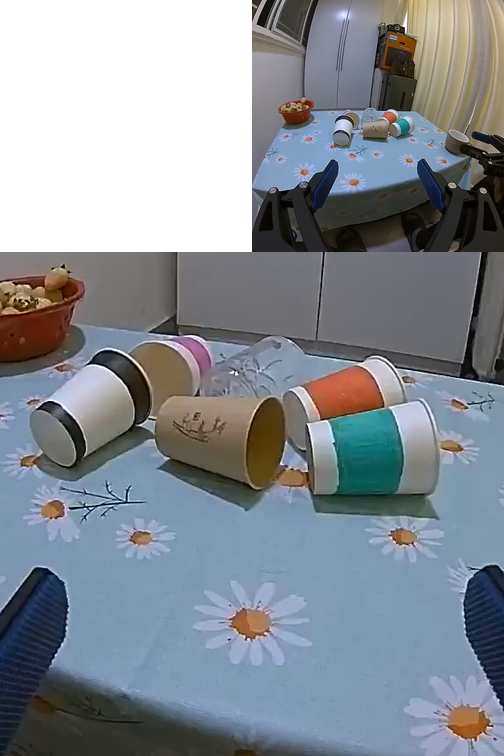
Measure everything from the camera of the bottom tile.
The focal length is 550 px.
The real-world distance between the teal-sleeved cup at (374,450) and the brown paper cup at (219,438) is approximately 11.2 cm.
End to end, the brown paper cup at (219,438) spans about 10.3 cm.
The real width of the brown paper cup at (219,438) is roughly 6.0 cm.
